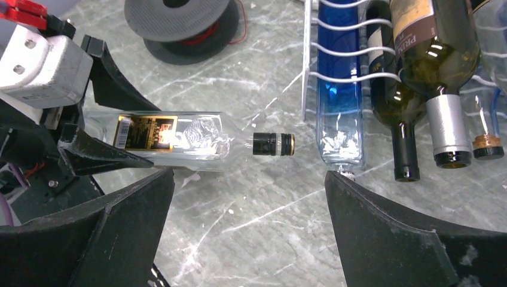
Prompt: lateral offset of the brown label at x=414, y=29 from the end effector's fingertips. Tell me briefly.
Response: Estimate: 16.8cm right.

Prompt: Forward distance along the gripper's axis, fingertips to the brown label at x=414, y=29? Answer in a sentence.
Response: I'd say 18.0cm.

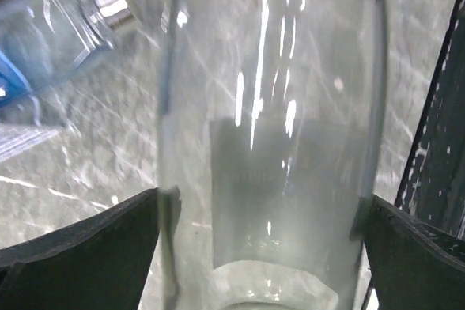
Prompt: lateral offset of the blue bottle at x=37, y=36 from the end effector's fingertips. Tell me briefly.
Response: Estimate: 16.8cm left.

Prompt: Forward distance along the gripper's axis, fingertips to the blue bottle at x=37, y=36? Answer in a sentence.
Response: I'd say 14.2cm.

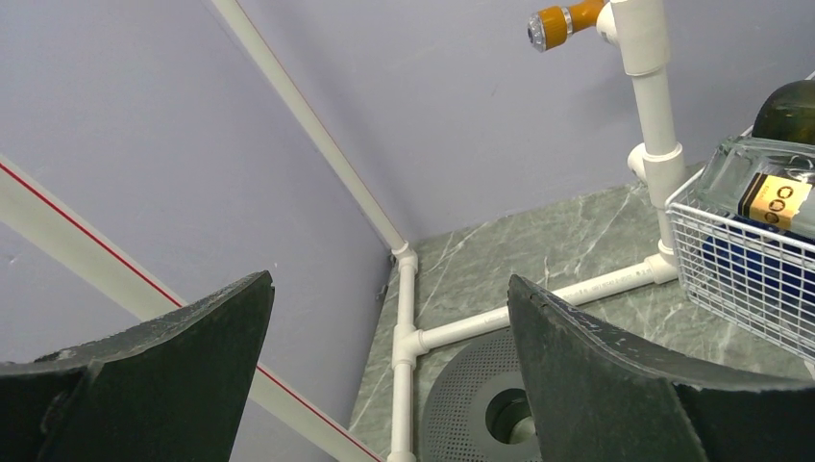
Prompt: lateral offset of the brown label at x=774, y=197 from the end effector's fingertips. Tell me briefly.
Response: Estimate: 28.1cm right.

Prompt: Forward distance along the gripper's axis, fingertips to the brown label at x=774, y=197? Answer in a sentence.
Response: I'd say 13.7cm.

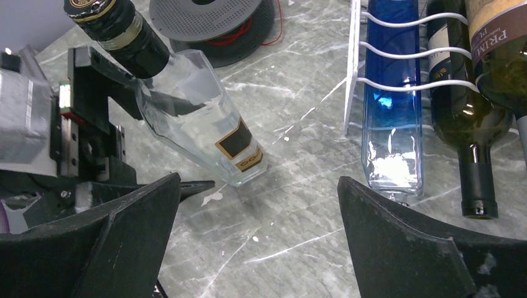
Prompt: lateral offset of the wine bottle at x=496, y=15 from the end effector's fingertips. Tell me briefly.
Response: Estimate: 18.8cm right.

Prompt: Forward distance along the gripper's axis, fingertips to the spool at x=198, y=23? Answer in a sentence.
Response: I'd say 32.4cm.

